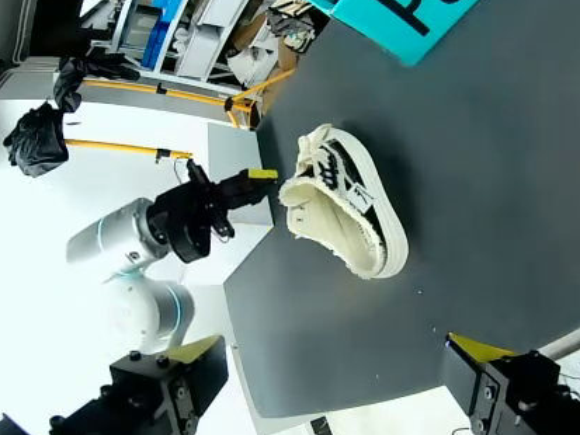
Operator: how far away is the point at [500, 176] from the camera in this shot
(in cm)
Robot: approximately 24.9 cm
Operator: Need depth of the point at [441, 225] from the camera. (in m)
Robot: approximately 0.308 m
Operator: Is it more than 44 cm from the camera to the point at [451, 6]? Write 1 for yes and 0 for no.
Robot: 0
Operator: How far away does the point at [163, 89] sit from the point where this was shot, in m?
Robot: approximately 1.866 m
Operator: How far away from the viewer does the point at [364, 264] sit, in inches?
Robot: approximately 13.9 in
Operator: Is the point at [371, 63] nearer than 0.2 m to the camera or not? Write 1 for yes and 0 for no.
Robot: 0
